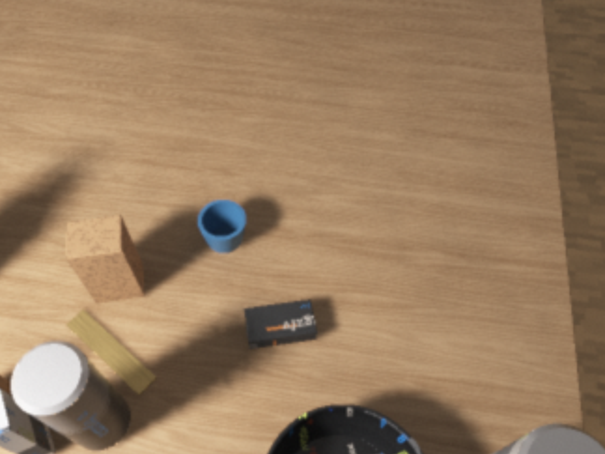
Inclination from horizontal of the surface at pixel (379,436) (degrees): 74
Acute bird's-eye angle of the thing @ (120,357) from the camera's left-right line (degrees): 39
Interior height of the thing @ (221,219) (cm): 3.5
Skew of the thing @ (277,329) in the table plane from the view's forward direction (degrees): 77
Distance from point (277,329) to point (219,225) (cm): 14.0
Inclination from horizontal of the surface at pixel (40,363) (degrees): 0
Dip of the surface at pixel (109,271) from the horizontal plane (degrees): 90
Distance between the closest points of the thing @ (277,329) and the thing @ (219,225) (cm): 7.0
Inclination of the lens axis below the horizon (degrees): 57
